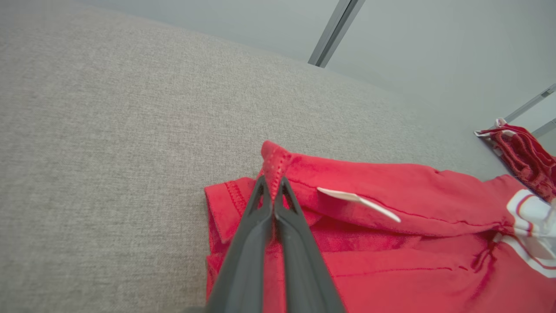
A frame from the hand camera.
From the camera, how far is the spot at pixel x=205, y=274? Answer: Depth: 111 mm.
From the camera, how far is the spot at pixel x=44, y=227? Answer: Depth: 97 mm.
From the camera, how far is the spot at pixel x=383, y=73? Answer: Depth: 701 mm.
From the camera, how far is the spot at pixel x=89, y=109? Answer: Depth: 145 mm.
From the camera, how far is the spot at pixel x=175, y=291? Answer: Depth: 103 mm.
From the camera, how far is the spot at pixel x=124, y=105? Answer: Depth: 157 mm.
